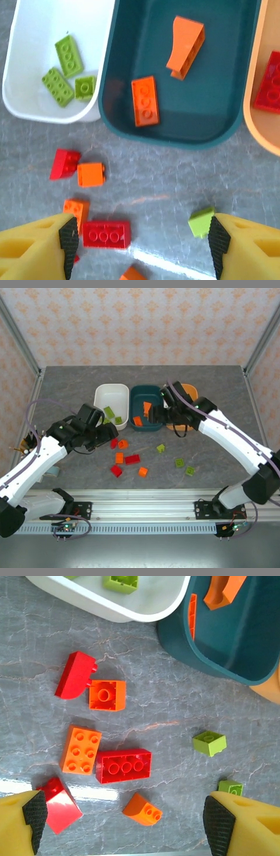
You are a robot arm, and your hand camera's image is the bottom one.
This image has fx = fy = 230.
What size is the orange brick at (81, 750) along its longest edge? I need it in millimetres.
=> 48 millimetres
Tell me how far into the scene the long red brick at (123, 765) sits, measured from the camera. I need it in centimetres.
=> 27.0 centimetres
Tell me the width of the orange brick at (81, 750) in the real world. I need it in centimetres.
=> 3.4 centimetres
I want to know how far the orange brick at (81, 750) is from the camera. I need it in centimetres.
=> 24.0 centimetres
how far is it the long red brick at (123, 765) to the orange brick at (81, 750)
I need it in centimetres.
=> 5.8 centimetres
